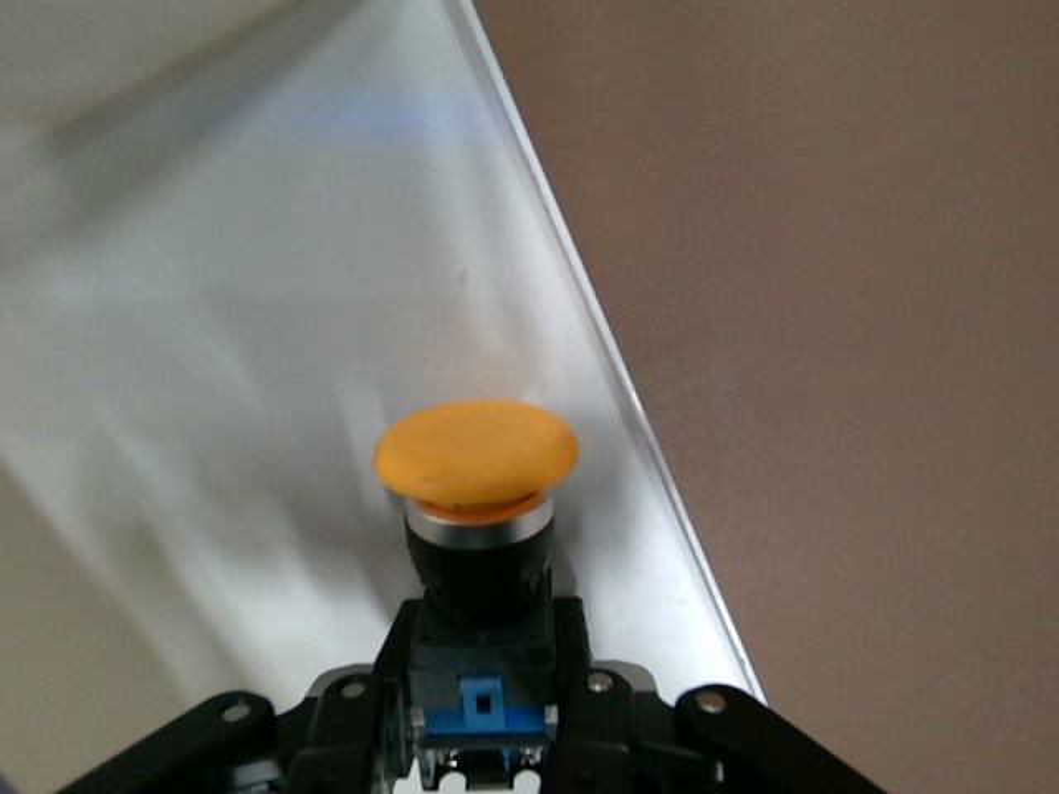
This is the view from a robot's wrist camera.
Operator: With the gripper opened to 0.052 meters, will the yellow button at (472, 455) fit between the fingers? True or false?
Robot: True
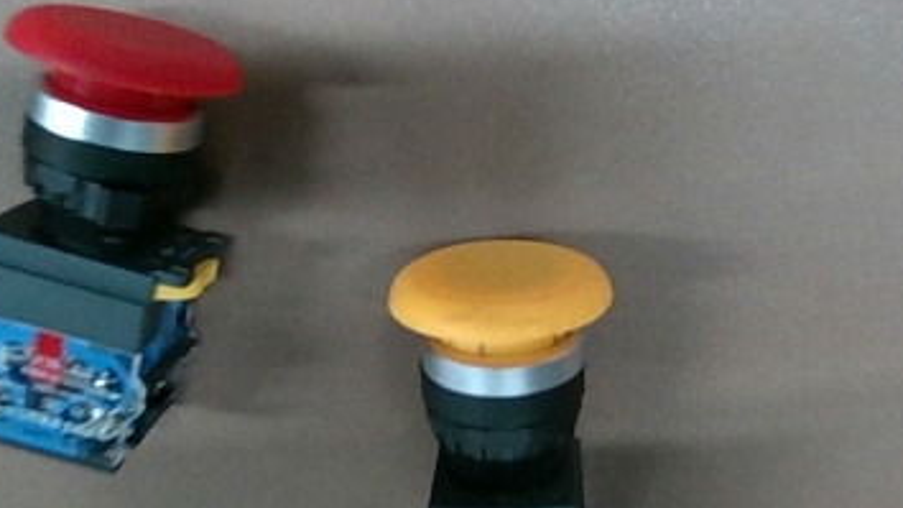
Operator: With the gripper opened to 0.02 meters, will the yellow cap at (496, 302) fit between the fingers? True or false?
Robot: False
